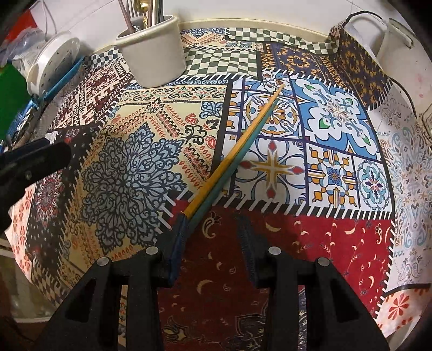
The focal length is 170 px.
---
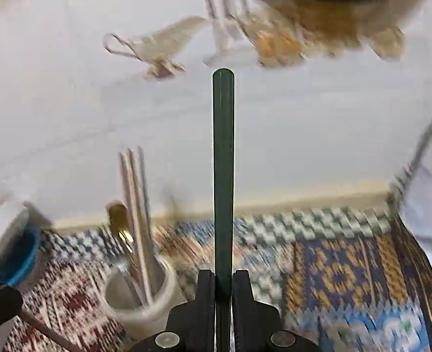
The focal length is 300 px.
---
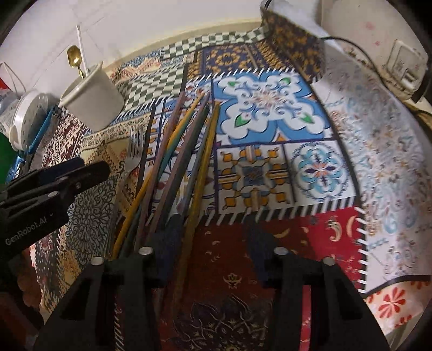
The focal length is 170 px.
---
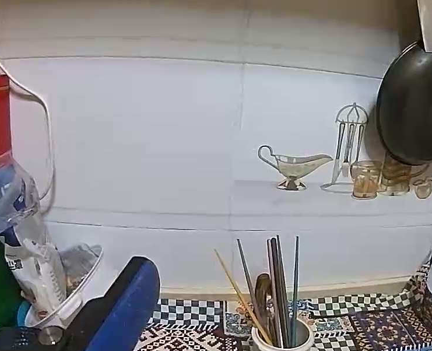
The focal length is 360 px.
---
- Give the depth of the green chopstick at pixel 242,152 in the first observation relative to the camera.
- around 15.0 centimetres
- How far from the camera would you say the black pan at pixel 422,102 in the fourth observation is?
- around 50.8 centimetres
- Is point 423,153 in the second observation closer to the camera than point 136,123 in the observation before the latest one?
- nope
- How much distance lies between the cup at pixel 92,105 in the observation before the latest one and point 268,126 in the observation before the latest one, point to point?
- around 24.5 centimetres
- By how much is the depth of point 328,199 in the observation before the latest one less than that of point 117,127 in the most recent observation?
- 46.6 centimetres
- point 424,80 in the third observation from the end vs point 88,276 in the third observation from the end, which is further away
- point 88,276 in the third observation from the end
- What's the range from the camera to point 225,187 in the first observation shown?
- around 14.0 centimetres
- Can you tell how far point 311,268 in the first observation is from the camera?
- around 6.3 centimetres
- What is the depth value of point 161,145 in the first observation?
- around 16.3 centimetres
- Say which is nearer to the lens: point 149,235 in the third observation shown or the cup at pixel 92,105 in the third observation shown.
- point 149,235 in the third observation shown
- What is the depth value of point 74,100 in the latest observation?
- around 57.0 centimetres
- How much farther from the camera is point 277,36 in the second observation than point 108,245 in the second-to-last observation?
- 18.0 centimetres
